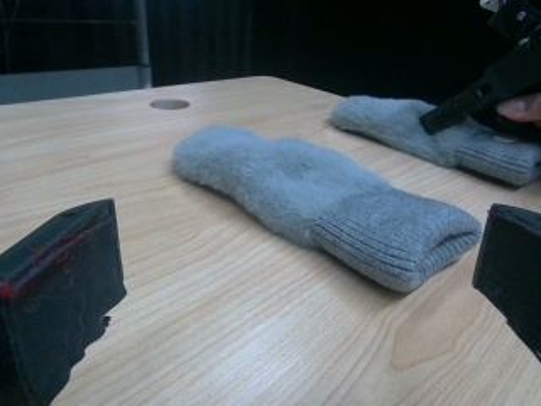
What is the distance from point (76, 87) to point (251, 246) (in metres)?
1.01

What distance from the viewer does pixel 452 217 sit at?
200 mm

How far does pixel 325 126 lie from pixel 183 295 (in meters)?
0.31

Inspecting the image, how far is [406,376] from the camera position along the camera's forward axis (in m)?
0.15

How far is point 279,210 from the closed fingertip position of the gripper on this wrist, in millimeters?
116

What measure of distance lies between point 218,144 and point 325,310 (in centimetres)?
15.2

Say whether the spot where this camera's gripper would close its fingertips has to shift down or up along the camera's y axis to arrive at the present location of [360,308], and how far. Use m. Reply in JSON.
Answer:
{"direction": "down", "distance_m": 0.046}

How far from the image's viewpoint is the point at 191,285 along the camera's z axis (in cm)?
18.6

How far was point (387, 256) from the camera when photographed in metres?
0.18

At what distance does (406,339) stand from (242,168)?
14.5cm

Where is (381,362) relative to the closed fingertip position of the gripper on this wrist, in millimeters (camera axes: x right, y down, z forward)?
(39, 61, 43)

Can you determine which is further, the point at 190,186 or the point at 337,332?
the point at 190,186

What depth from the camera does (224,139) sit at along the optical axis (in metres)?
0.29

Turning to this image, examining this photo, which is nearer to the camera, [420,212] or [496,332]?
[496,332]

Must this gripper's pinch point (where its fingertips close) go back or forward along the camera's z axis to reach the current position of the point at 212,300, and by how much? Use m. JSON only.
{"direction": "forward", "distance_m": 0.066}

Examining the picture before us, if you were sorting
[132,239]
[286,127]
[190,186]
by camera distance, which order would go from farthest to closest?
[286,127] > [190,186] > [132,239]

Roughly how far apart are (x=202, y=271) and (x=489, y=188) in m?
0.26

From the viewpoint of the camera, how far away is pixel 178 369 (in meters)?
0.14

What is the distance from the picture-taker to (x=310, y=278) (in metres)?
0.20

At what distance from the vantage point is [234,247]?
0.22 metres

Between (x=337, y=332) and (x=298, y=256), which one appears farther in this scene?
(x=298, y=256)

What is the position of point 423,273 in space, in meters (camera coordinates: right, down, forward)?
(0.079, 0.036, 0.191)

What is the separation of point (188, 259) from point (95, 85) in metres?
1.02

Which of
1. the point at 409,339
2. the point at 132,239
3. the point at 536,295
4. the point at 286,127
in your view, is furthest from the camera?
the point at 286,127

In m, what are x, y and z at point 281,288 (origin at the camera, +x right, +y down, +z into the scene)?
(0.006, 0.044, 0.190)

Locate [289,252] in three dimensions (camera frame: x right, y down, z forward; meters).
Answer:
(0.011, 0.029, 0.217)

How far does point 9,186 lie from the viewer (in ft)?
0.84
